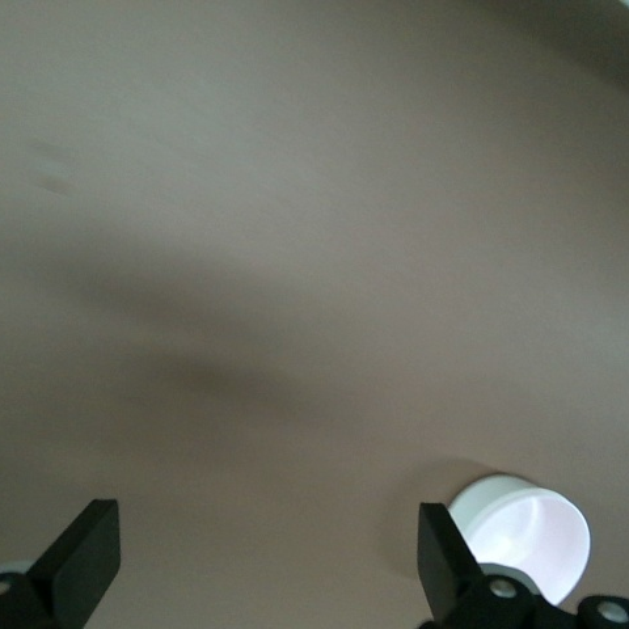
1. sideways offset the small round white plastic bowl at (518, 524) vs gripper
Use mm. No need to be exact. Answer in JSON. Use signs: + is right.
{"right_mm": 193}
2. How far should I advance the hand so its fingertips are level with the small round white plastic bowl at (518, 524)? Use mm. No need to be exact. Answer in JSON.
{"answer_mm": 253}
